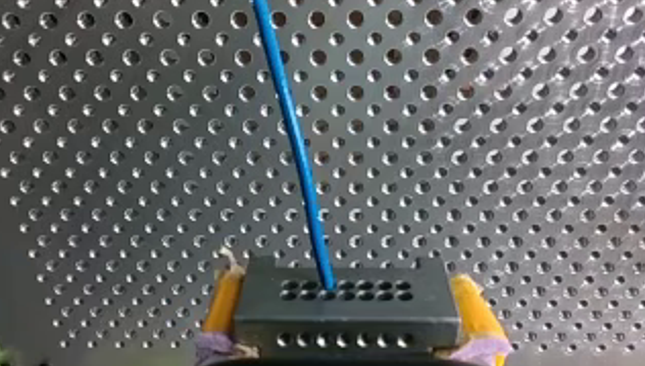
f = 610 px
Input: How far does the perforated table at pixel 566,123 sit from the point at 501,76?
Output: 4.8 centimeters
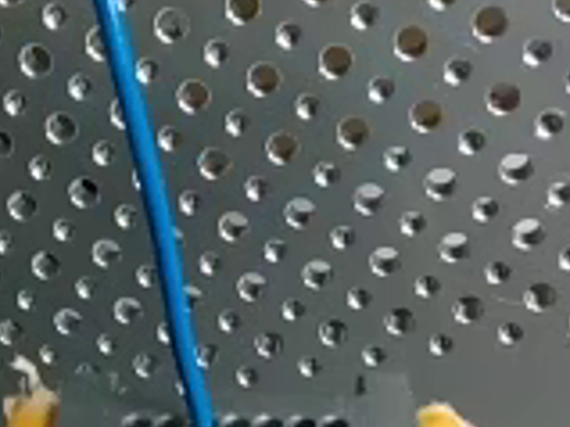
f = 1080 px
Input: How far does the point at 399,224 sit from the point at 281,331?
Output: 4.9 centimeters
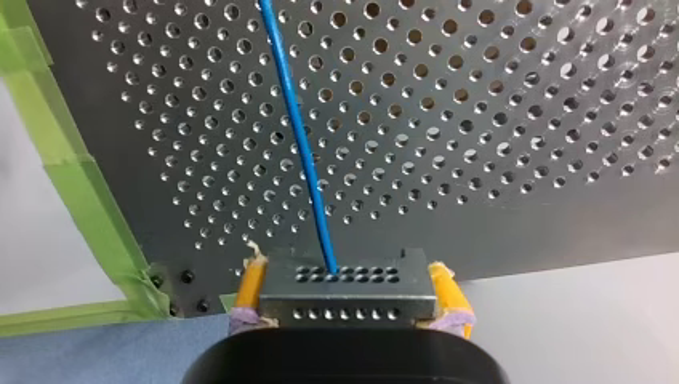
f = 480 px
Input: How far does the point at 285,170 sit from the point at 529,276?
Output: 18.2 centimeters
